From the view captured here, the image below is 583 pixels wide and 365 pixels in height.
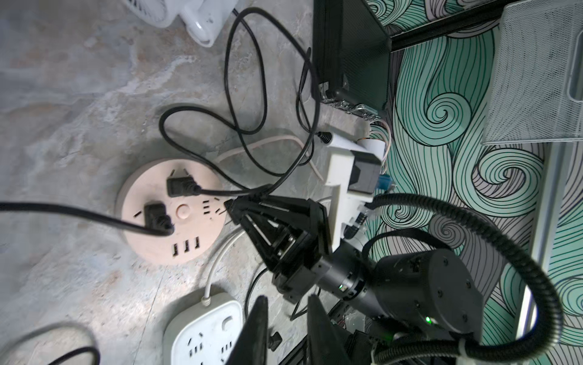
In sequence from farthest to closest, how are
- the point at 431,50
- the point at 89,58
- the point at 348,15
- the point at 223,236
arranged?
the point at 431,50 > the point at 348,15 > the point at 223,236 > the point at 89,58

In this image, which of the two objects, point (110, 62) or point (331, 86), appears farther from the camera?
point (331, 86)

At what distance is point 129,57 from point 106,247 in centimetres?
17.7

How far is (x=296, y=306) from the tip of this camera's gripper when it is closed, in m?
0.391

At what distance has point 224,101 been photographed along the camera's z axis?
28.0 centimetres

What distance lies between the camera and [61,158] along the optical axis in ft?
0.572

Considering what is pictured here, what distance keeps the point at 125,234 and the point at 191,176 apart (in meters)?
0.078

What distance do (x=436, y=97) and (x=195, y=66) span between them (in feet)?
2.153

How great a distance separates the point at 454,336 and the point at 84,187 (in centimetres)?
33.4

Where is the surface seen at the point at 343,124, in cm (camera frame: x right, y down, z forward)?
(14.7, -15.0, 53.1)

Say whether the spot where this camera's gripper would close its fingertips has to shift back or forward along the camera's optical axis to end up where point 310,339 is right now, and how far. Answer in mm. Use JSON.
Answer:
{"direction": "back", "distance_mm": 18}

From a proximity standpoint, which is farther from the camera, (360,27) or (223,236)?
(360,27)

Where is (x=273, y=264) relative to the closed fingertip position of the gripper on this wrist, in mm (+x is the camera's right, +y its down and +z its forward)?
(-15, 27, 121)

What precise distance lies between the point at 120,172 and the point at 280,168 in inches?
9.02

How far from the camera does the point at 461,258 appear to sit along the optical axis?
597 mm

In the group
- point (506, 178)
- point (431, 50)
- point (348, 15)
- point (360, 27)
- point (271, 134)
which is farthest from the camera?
point (431, 50)

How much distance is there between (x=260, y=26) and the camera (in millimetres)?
314

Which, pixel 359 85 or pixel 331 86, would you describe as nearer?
pixel 331 86

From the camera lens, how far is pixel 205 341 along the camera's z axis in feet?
0.844

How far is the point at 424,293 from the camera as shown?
6.09 inches

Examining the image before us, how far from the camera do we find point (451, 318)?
5.88 inches

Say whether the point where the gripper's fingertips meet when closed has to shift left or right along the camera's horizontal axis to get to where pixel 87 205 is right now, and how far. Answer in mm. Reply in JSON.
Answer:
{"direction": "left", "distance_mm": 185}

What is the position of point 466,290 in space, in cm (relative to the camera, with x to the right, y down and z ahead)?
(14.7, 8.0, 16.7)

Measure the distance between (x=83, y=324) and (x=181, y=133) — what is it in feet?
0.656

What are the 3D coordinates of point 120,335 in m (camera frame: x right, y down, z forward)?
(-0.177, 0.148, 0.216)

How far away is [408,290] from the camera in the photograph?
0.167 m

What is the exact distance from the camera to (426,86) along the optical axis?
1.994 ft
